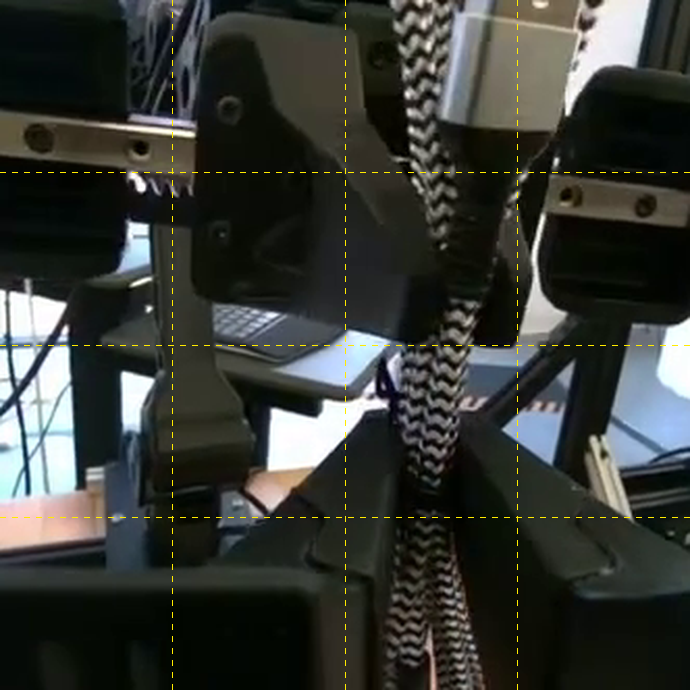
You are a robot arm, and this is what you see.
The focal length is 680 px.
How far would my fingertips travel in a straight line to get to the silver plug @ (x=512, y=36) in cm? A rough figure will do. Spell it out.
six centimetres
